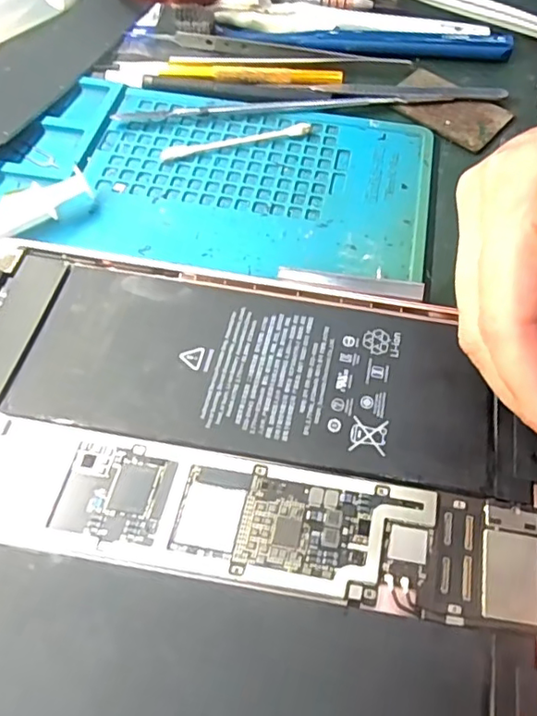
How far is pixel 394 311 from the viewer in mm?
218

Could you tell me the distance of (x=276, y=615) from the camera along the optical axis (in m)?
0.178

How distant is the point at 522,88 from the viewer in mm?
276

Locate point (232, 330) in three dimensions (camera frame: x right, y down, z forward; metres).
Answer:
(-0.012, -0.011, 0.220)

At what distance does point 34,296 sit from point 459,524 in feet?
0.578

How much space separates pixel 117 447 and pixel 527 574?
0.137 metres

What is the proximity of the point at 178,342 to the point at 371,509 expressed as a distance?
3.59 inches

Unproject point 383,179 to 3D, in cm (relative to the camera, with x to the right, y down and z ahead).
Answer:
(5.4, -8.4, 25.4)

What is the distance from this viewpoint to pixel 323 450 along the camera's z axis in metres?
0.197

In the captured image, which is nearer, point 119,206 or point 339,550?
point 339,550

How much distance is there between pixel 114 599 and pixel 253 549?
0.136 ft

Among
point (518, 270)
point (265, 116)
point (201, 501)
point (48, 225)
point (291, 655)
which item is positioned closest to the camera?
point (518, 270)

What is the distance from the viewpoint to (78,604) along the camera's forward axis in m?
0.185

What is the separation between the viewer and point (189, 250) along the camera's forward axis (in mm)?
243

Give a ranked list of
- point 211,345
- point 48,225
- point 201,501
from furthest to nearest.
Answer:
point 48,225
point 211,345
point 201,501

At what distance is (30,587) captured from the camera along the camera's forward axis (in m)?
0.188

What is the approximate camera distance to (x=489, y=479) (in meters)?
0.187

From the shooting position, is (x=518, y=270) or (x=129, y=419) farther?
(x=129, y=419)

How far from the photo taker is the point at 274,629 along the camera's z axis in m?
0.177

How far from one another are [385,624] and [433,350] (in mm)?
91

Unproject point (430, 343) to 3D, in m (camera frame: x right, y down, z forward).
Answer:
(0.062, -0.006, 0.211)

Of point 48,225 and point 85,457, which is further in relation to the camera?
point 48,225

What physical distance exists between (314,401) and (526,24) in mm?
260
